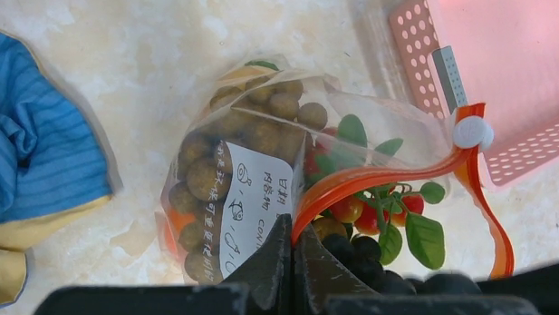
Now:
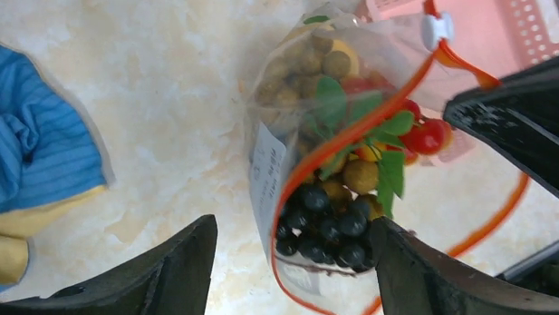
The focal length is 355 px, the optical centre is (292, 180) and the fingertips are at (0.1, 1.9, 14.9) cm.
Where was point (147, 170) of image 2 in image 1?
[158, 176]
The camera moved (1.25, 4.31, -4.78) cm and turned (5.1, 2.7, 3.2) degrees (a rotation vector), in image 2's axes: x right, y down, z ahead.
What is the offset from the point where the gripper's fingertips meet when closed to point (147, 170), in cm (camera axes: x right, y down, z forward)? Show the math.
In image 1: (158, 176)
Lens distortion: small
Corrected for the turn = (158, 176) rotated by (-5.1, -2.7, -3.2) degrees = (139, 216)
Shift in y = 216 - 170 = 46 px
Pixels from centre = 216 - 180 = 36 px
Depth = (focal length * move down - pixels from centre * move ahead) / shift = (355 * 4.31 - 36 * (-4.78)) / 46 = (1530.05 - (-172.08)) / 46 = 1702.13 / 46 = 37.0 cm
Right of the camera: about -15.3 cm
Down from the camera: about -1.1 cm
Offset = (right, down, depth) - fingertips = (-15.3, -1.1, 37.0) - (0.1, 1.9, 14.9) = (-15.4, -3.0, 22.1) cm
Between the fingers? no
